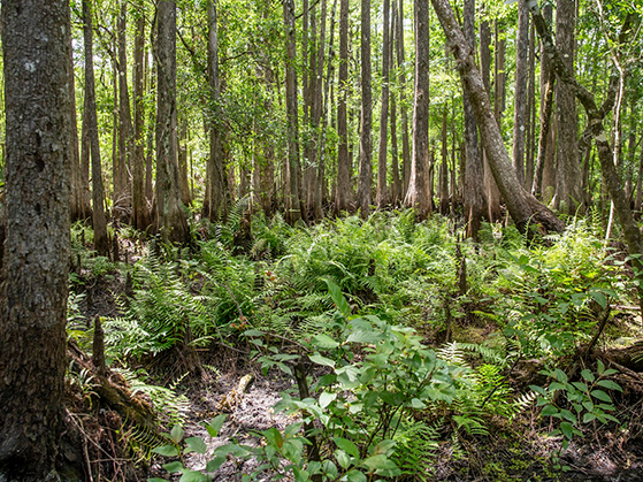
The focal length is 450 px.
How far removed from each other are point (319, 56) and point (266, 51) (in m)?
5.09

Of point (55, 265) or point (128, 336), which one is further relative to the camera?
point (128, 336)

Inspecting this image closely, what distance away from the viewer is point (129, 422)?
9.51ft

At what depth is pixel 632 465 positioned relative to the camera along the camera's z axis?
8.37ft

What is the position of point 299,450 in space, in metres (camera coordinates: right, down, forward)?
(-0.07, 0.67, 1.47)

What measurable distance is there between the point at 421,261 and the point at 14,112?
5011mm

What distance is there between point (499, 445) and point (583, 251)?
1.89 meters

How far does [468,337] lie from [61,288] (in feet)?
11.5

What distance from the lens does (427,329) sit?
4.63 m

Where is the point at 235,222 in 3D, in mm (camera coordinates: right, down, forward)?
(-1718, -378, 9215)

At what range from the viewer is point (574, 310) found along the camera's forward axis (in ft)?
10.1

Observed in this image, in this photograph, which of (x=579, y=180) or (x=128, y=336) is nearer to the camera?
(x=128, y=336)

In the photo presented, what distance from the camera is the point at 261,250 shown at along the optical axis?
330 inches

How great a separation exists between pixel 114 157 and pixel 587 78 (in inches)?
652

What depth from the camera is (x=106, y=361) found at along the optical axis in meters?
3.25

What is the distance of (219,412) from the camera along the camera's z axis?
357 centimetres

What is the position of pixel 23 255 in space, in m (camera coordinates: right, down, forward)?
(-1.48, 0.07, 2.35)

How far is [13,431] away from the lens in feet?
7.66

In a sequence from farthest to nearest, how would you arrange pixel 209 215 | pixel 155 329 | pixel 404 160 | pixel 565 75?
pixel 404 160
pixel 209 215
pixel 155 329
pixel 565 75

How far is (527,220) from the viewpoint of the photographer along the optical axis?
5794 mm

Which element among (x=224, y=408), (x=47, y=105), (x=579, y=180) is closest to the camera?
(x=47, y=105)

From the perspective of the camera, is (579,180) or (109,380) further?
(579,180)

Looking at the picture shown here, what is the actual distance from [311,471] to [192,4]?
9398 mm
